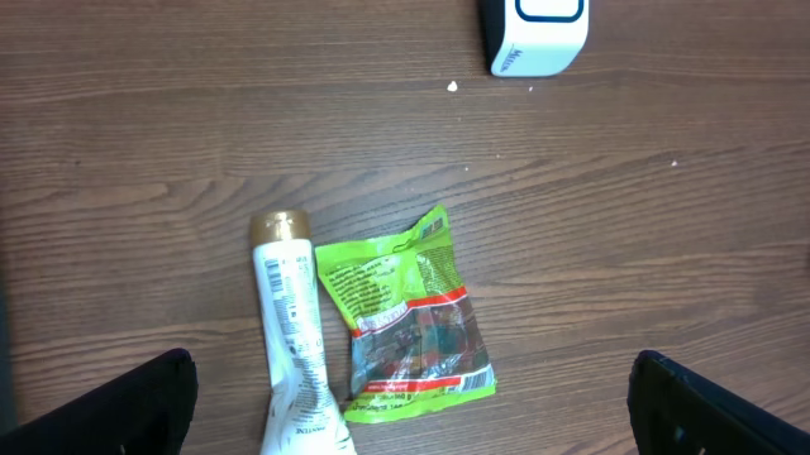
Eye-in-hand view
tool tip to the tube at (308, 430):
25.0 centimetres.
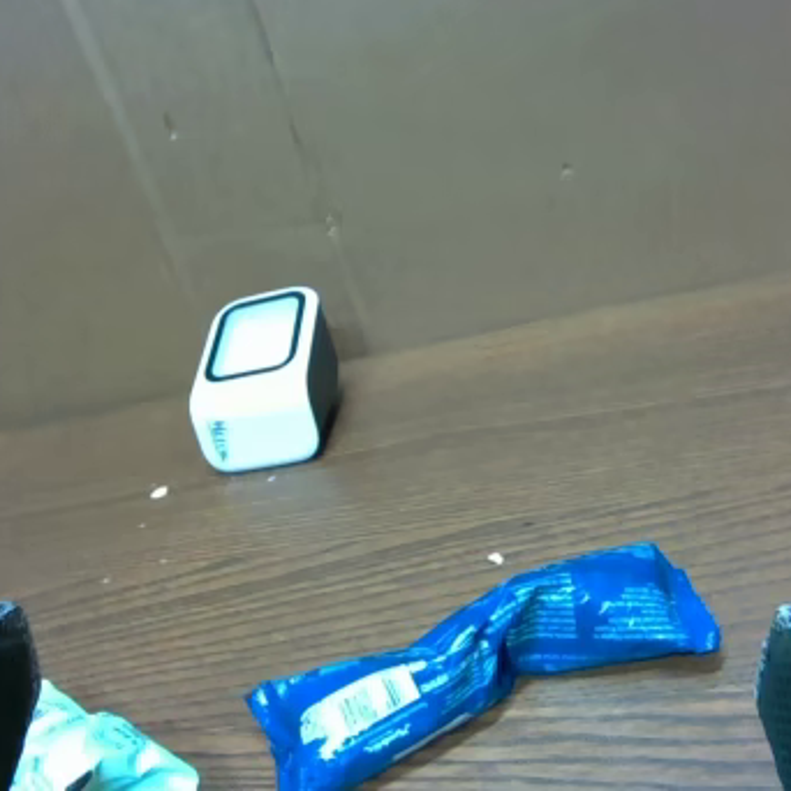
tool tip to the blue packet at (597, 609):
22.8 centimetres.
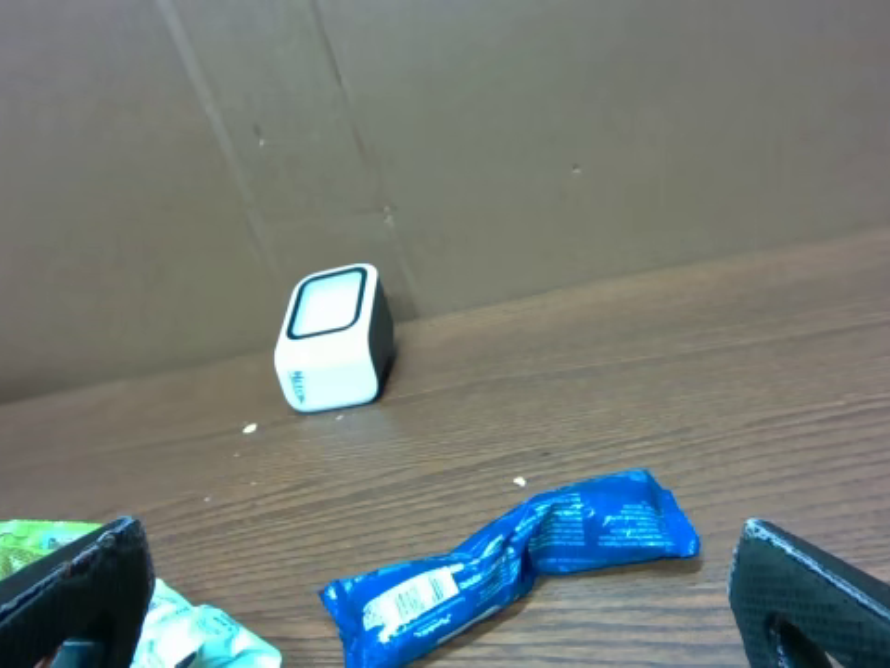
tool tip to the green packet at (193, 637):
24.1 centimetres.
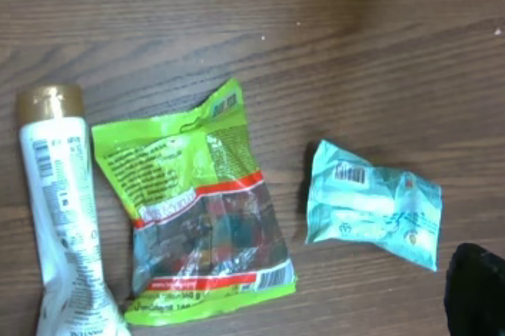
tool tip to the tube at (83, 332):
24.4 centimetres.
